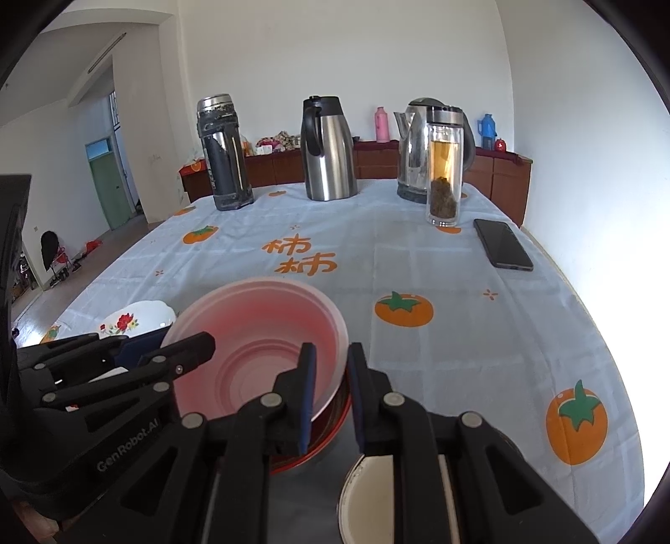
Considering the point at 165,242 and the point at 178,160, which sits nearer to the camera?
the point at 165,242

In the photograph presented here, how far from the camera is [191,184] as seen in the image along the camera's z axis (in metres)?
2.405

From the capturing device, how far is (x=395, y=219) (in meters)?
0.461

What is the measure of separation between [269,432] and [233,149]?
2.183ft

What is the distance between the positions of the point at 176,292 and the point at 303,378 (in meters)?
0.339

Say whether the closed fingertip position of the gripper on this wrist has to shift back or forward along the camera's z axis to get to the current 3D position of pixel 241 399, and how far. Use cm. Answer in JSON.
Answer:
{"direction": "forward", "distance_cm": 3.6}

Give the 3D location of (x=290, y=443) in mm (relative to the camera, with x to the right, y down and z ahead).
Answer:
(-11, 45, 63)

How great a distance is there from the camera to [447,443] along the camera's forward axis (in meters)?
0.062

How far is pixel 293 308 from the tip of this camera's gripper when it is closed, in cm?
5.4

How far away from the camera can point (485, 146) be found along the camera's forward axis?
73.17 inches

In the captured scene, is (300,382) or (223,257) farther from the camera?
(223,257)

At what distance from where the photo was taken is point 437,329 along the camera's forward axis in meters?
0.236

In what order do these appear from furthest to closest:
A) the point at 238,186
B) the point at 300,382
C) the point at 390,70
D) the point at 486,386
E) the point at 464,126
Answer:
the point at 390,70 → the point at 238,186 → the point at 464,126 → the point at 486,386 → the point at 300,382

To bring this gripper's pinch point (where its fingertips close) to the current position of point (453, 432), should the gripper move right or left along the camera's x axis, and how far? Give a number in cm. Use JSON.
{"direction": "right", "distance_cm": 3.8}

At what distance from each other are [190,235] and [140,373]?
1.757 ft

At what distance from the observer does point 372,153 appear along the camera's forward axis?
195.3 cm

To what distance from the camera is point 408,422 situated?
0.213ft

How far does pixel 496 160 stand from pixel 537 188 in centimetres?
44.5

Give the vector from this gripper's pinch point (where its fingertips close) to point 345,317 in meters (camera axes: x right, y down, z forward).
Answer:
(0.017, -0.004, 0.137)

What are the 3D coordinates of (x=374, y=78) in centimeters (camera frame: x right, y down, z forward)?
(44.3, -198.1, 181.6)

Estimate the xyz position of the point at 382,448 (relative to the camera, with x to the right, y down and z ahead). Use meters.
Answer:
(0.017, 0.049, 0.065)

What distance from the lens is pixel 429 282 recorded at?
0.299m

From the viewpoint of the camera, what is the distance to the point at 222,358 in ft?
0.573

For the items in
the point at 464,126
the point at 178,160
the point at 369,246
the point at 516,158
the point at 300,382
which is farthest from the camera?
the point at 178,160

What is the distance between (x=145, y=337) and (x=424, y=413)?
0.498 ft

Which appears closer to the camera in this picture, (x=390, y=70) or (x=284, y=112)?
(x=390, y=70)

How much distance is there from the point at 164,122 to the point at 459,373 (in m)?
3.864
